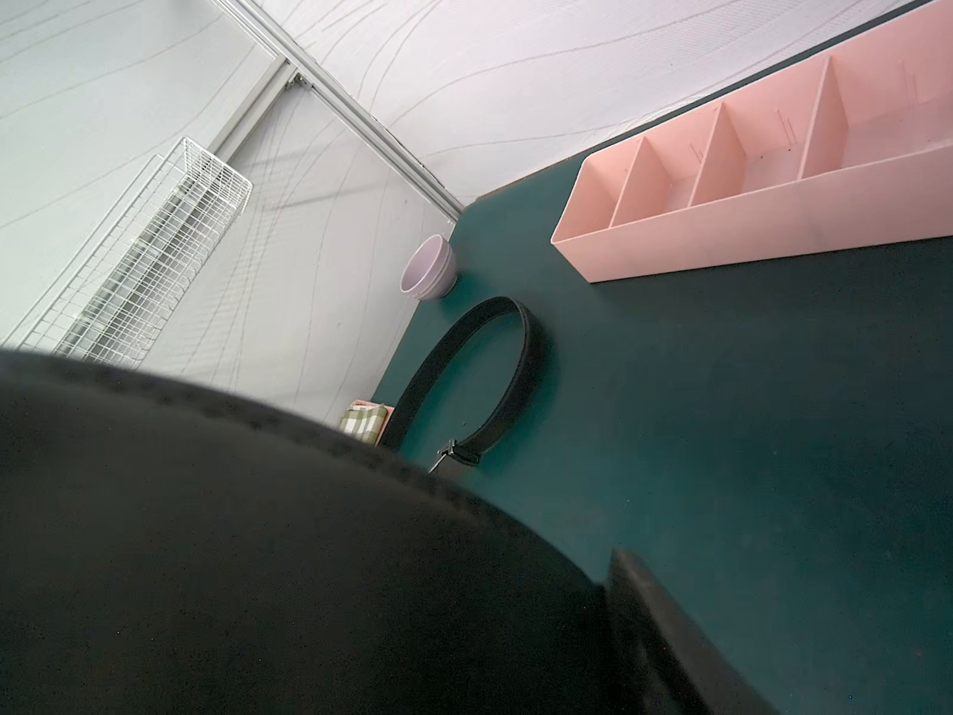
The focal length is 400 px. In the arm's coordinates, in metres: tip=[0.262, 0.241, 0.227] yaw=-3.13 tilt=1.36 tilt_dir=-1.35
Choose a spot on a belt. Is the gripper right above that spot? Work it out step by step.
Belt: at (460, 455)
Where the gripper would land: (773, 702)
Error right in the image ≈ -0.206 m
Error up in the image ≈ 0.212 m
Image right, in the arm's axes = (cos(yaw), sin(yaw)) = (cos(-3.13), sin(-3.13)) = (-1.000, -0.012)
Image up, in the arm's axes = (-sin(yaw), cos(yaw)) = (0.012, -1.000)
Move = error right × image right + error up × image up = -0.206 × (-1.000, -0.012) + 0.212 × (0.012, -1.000) = (0.209, -0.210) m
Target = tip + move = (0.262, 0.241) + (0.209, -0.210) = (0.471, 0.031) m
Length of the move = √(0.209² + (-0.210)²) = 0.296 m
Lined up (within 0.02 m)? 0.296 ≥ 0.02, so no
